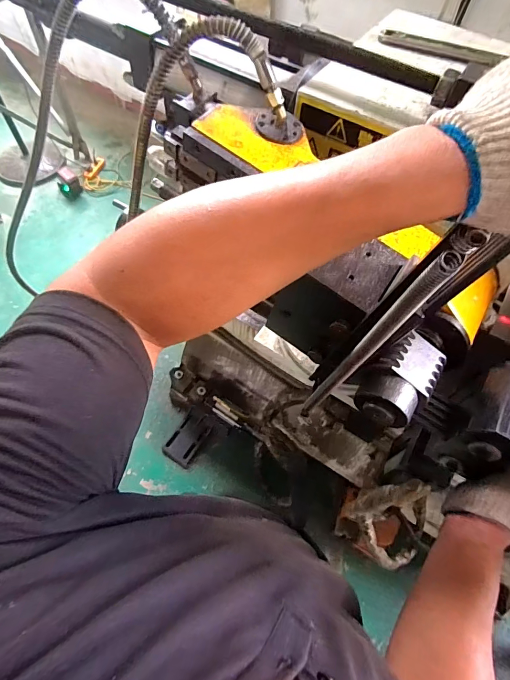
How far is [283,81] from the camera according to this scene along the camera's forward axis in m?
0.579

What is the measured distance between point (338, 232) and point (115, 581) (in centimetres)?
22.8

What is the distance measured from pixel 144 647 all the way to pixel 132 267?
0.206 m

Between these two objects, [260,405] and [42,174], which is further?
[42,174]

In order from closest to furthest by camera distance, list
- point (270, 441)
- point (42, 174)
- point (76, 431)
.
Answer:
point (76, 431), point (270, 441), point (42, 174)

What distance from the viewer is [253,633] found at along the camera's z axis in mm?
211

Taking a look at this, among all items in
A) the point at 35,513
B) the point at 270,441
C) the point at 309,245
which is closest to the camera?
the point at 35,513

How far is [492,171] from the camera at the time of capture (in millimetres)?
182

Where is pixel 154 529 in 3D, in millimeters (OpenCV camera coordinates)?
(-68, 128, 246)

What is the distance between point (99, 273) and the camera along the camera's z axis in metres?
0.243

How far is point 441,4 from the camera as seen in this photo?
52.96 inches

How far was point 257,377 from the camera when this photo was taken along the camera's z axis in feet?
4.709

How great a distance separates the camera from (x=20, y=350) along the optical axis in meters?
0.217

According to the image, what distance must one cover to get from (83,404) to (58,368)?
2.5 centimetres

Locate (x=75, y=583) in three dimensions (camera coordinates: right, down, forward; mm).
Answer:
(-88, 120, 178)

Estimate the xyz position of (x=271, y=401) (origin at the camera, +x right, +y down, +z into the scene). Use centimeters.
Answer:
(6.2, 23.5, 140.3)

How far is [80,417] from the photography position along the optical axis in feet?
0.690

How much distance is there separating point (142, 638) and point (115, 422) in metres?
0.114

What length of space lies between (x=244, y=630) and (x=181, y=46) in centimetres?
58.7

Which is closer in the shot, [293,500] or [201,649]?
[201,649]

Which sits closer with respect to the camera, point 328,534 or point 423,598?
point 423,598

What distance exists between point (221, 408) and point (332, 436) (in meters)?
0.430

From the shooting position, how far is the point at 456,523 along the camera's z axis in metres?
0.445
